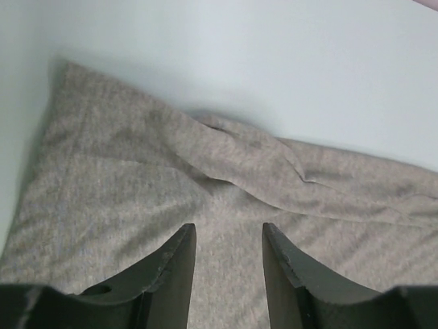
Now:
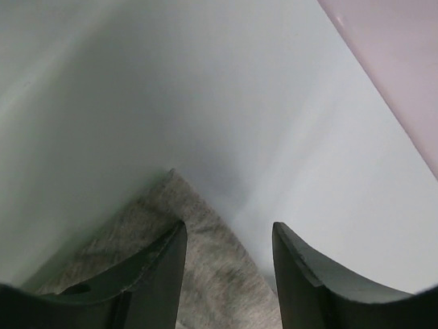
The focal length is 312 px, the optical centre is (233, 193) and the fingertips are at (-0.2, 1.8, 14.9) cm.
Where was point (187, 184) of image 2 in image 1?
[95, 72]
